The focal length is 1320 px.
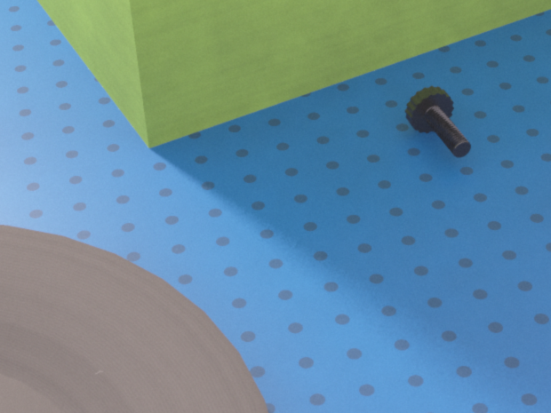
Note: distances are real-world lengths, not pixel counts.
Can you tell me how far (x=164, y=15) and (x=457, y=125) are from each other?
0.417 ft

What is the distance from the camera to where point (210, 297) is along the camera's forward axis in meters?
0.467

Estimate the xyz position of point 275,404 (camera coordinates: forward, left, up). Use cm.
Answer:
(42.8, 0.0, -6.4)

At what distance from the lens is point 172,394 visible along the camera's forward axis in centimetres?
41.6

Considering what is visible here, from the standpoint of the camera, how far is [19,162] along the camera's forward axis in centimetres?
52.9

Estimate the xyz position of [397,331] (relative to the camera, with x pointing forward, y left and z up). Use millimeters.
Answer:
(450, -42, -43)

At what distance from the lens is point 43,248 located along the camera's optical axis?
18.26 inches

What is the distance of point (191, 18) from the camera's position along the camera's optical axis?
19.89 inches

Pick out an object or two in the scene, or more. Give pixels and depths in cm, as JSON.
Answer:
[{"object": "bolt", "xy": [436, 118], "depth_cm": 51.8}]

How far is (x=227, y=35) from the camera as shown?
51.8 cm

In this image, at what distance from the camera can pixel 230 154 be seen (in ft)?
1.729

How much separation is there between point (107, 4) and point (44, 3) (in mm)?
102

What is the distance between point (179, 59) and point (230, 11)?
0.089 ft

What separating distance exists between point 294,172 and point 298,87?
0.166 ft

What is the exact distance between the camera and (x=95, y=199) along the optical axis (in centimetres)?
51.0
